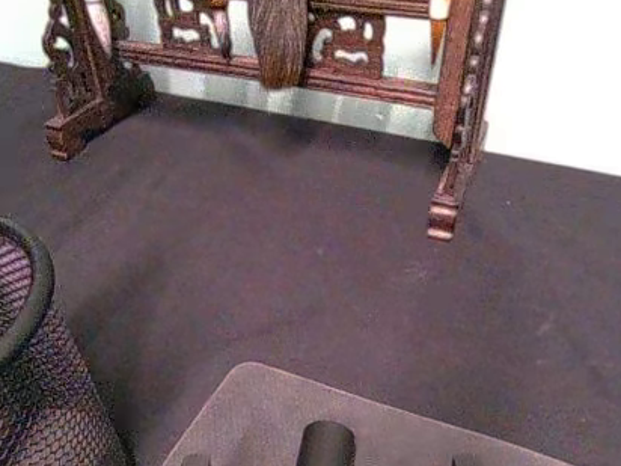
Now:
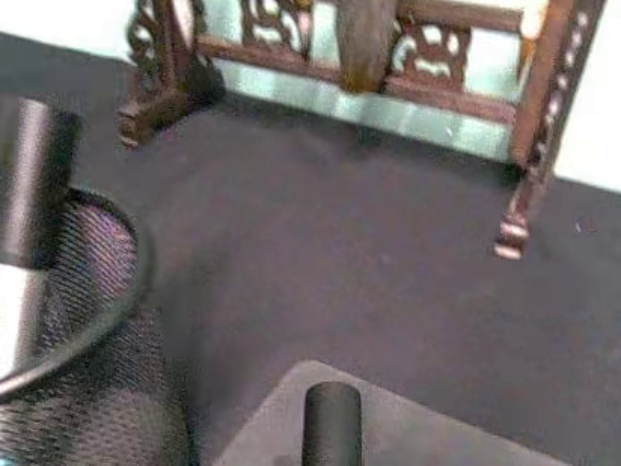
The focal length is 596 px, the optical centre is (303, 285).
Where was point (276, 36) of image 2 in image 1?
[195, 36]
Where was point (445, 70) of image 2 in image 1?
[364, 57]
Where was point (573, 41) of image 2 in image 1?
[480, 22]
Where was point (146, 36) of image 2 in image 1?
[65, 46]
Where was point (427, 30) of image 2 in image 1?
[341, 19]
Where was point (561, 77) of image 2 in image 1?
[473, 58]
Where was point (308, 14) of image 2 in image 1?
[223, 12]
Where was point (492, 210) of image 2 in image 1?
[424, 192]
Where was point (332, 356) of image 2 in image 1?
[269, 355]
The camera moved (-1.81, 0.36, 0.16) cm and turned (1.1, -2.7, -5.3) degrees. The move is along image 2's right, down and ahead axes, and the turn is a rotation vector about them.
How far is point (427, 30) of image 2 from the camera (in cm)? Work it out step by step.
Same point in image 1: (341, 19)
Lens distortion: small
Without the rotation = (341, 19) rotated by (-1.1, 2.7, 5.3) degrees = (393, 37)
Shift in x = 393 - 427 = -34 px
Pixels from centre = 393 - 303 = 90 px
Depth = (focal length * move right - pixels from centre * move ahead) / shift = (596 * (-1.81) - 90 * 0.16) / (-34) = (-1078.76 - 14.4) / (-34) = -1093.16 / (-34) = 32.2 cm
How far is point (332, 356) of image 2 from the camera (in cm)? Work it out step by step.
Same point in image 1: (269, 355)
Lens distortion: small
Without the rotation = (269, 355) rotated by (-1.1, 2.7, 5.3) degrees = (290, 364)
Shift in x = 290 - 332 = -42 px
Pixels from centre = 290 - 303 = -13 px
Depth = (focal length * move right - pixels from centre * move ahead) / shift = (596 * (-1.81) - (-13) * 0.16) / (-42) = (-1078.76 - (-2.08)) / (-42) = -1076.68 / (-42) = 25.6 cm
